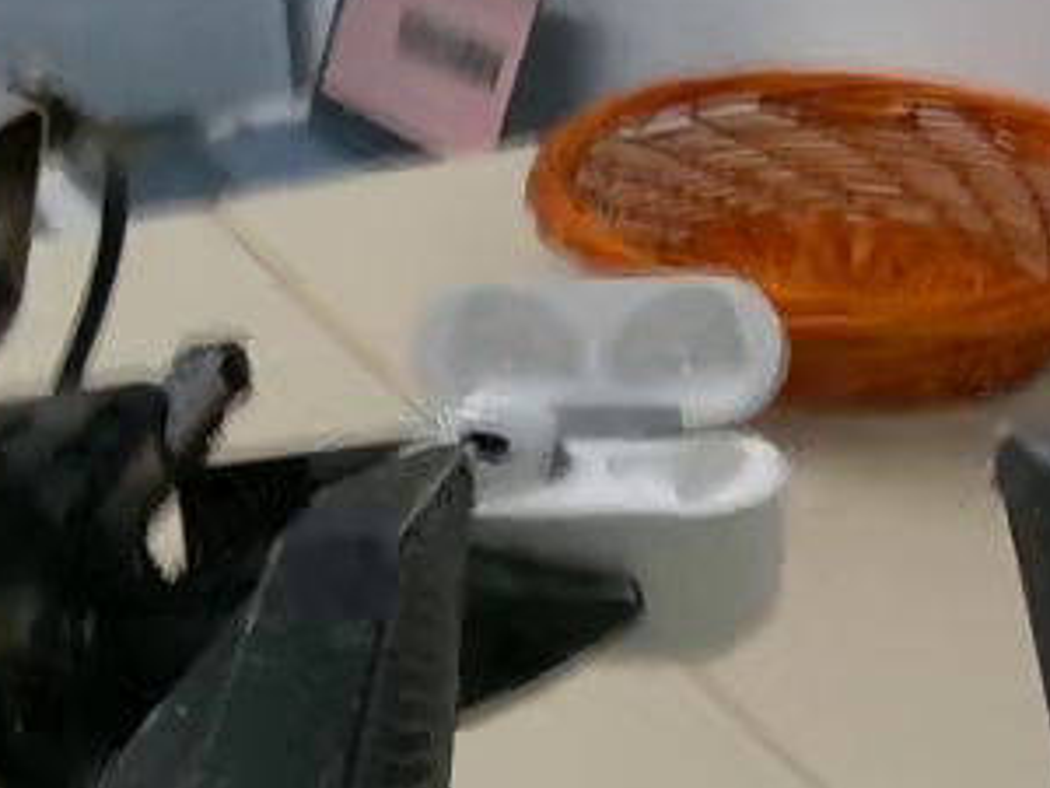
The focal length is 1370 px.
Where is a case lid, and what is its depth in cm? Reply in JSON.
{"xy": [642, 355], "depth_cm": 19.5}
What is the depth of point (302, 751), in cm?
6.4
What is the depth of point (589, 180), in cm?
62.6
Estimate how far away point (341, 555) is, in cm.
7.7
